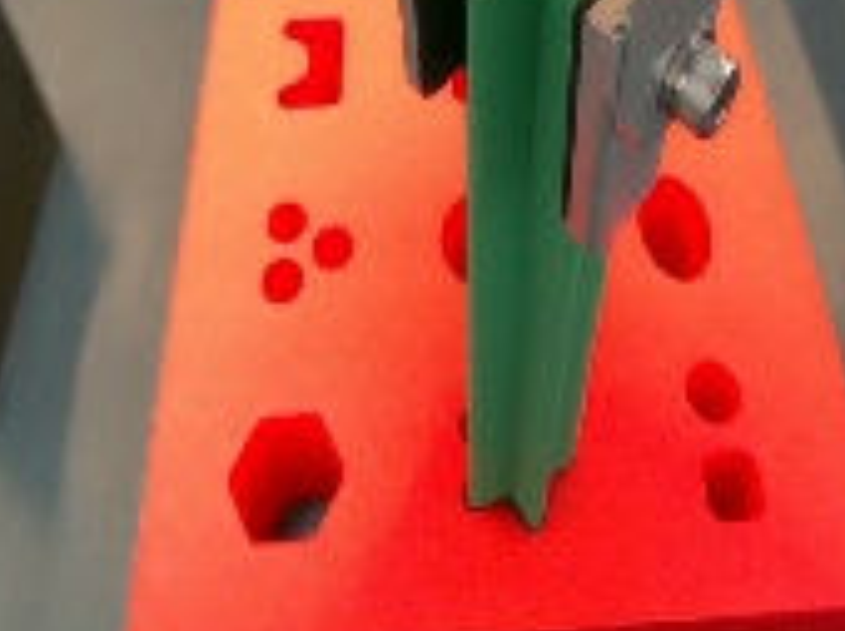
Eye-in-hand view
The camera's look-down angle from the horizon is 57°.
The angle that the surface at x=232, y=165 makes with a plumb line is 89°.
